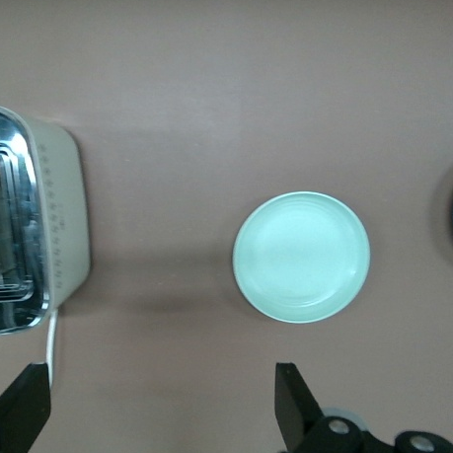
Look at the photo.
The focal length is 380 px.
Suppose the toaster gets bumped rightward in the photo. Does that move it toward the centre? yes
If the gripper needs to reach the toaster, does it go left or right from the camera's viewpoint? left
